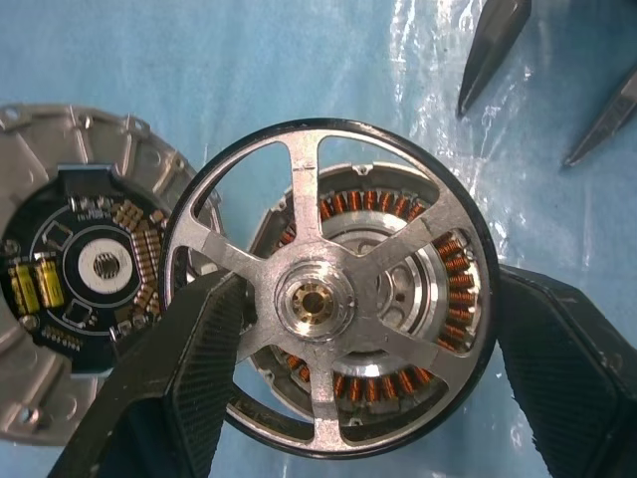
Q1. Where along the depth axis is the spoked rotor at (323, 300), counting from the camera? Tell me briefly.
A1. 8.7 cm.

Q2. Quick check: how far is the surface at (40, 145) from the surface at (615, 117)? Tell me briefly.
A2. Straight line: 19.6 cm.

Q3. Say the depth of the surface at (276, 52). Tell me briefly.
A3. 20.9 cm or so.

